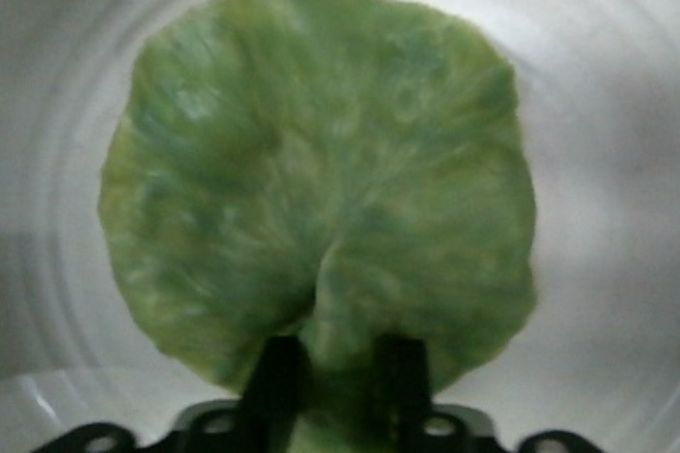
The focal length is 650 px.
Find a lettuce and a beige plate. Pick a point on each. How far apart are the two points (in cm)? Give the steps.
Lettuce: at (324, 169), depth ≈ 13.7 cm
Beige plate: at (669, 145), depth ≈ 13.8 cm
Gap in the image plane ≈ 7.3 cm
Depth gap = 13.8 − 13.7 = 0.1 cm
Distance = √(gap in the image plane² + depth gap²) = √(7.3² + 0.1²) = 7.3 cm
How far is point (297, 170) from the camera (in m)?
0.138
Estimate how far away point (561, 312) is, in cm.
15.3
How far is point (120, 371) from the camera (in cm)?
15.6
